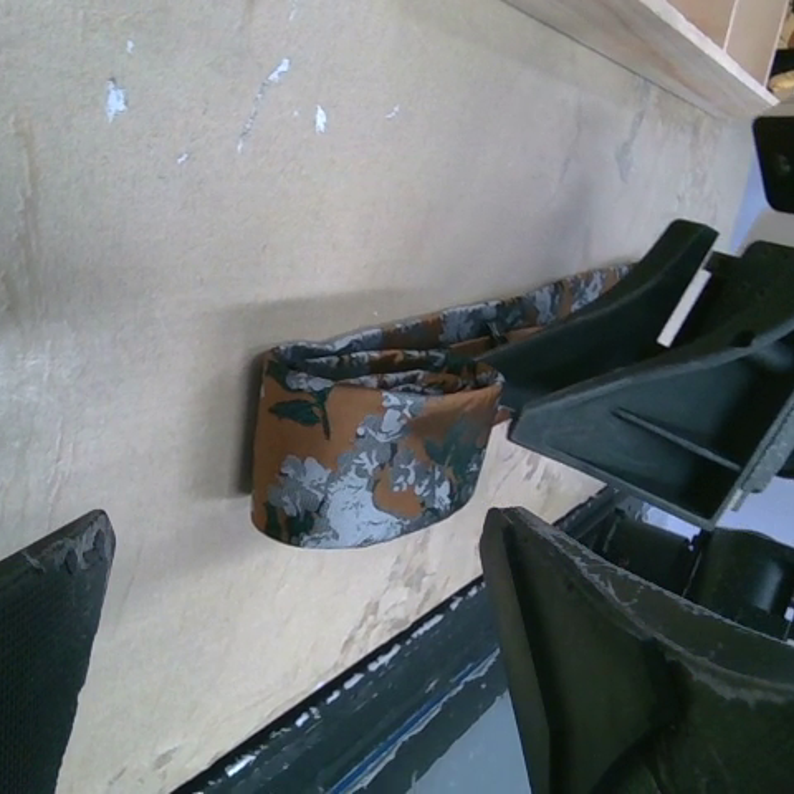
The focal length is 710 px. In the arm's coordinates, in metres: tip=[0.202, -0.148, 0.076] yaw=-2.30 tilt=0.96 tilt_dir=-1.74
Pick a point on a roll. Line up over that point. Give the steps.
Roll: pixel (373, 449)
Spot straight below the gripper: (117, 436)
Error right in the image ≈ 0.054 m
Error up in the image ≈ -0.009 m
Image right, in the arm's axes = (cos(yaw), sin(yaw)) = (cos(-2.30), sin(-2.30)) = (-0.666, -0.746)
Image up, in the arm's axes = (-sin(yaw), cos(yaw)) = (0.746, -0.666)
Move = error right × image right + error up × image up = 0.054 × (-0.666, -0.746) + (-0.009) × (0.746, -0.666) = (-0.043, -0.034) m
Goal = tip + move = (0.202, -0.148) + (-0.043, -0.034) = (0.159, -0.182) m
Length of the move = √((-0.043)² + (-0.034)²) = 0.055 m
Already lined up (within 0.02 m)? 0.055 ≥ 0.02, so no
